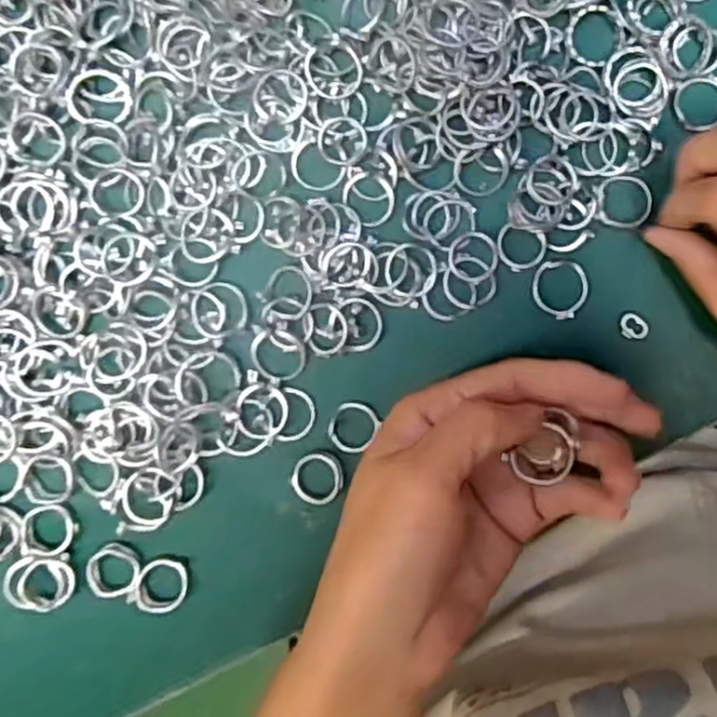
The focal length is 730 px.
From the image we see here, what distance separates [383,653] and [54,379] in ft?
0.56

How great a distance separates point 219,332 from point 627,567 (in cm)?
19.5

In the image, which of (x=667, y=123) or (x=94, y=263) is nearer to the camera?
(x=667, y=123)

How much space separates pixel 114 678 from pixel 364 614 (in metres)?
0.15

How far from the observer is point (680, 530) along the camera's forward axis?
1.038ft

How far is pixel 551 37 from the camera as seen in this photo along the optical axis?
0.849ft

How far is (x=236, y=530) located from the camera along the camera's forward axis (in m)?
0.33

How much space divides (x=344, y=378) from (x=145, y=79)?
14.4cm

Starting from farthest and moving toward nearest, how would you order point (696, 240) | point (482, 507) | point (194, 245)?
point (194, 245)
point (482, 507)
point (696, 240)

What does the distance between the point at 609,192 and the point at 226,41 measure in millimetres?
162

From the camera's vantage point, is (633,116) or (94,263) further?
(94,263)

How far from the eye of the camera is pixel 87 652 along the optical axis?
1.142ft

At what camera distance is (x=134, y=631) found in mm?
339

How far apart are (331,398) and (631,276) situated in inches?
5.10

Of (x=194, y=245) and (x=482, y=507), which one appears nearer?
(x=482, y=507)

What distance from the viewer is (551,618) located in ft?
0.99

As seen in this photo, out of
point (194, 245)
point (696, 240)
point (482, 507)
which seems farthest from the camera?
point (194, 245)

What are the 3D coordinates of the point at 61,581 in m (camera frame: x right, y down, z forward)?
(-0.114, 0.084, 0.341)

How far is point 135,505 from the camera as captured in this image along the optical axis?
32.5 cm

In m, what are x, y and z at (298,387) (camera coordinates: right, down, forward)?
(-0.022, 0.009, 0.310)

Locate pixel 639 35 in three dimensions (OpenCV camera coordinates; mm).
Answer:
(106, -122, 249)

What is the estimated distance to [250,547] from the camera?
328mm

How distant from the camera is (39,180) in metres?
0.31
